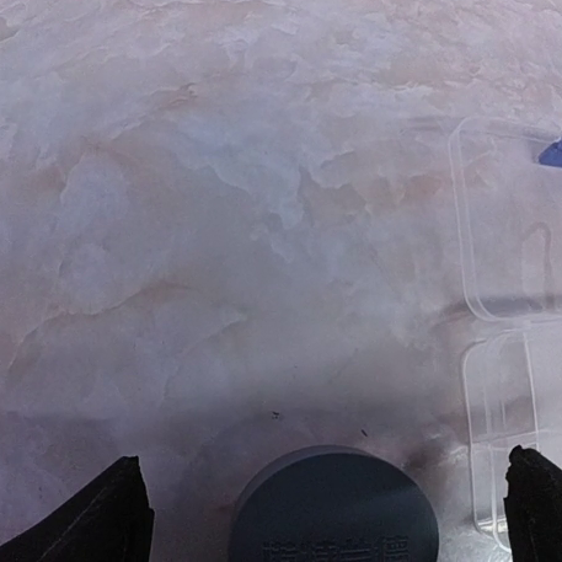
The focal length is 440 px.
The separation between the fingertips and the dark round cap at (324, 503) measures 0.5cm.
